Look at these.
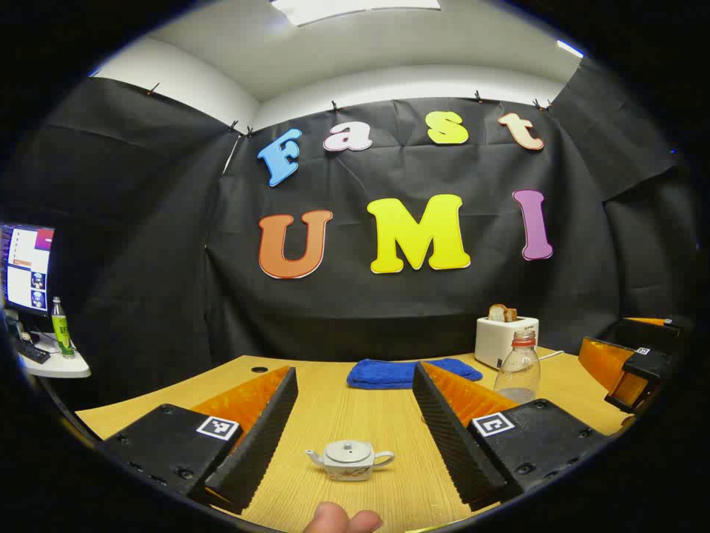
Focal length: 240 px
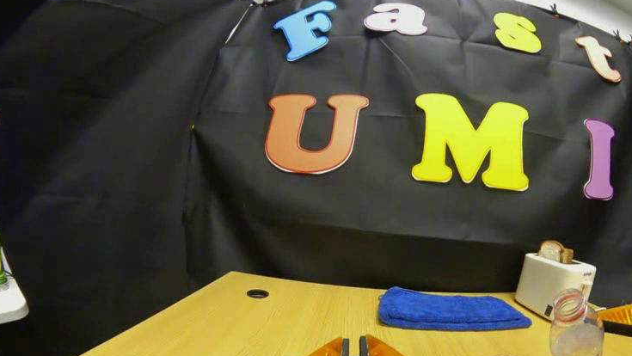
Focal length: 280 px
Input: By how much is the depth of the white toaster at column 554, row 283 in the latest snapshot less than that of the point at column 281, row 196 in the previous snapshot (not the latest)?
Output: 0.504 meters
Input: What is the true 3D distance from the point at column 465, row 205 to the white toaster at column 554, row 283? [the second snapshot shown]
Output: about 0.313 meters
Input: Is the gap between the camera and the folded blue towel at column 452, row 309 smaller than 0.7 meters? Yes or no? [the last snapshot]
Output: yes
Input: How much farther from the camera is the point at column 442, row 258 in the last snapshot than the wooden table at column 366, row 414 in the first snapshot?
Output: 0.236 meters
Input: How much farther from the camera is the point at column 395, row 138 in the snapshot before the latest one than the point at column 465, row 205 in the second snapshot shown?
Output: 0.218 meters
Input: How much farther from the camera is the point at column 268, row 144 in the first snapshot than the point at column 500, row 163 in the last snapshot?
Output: 0.361 meters
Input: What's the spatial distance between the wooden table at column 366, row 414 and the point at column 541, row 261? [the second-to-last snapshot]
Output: about 0.750 meters
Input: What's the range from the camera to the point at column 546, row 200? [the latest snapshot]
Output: about 0.532 meters
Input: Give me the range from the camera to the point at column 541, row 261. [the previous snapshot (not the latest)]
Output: about 0.617 meters
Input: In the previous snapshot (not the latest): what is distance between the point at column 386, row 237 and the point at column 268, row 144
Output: about 0.809 meters
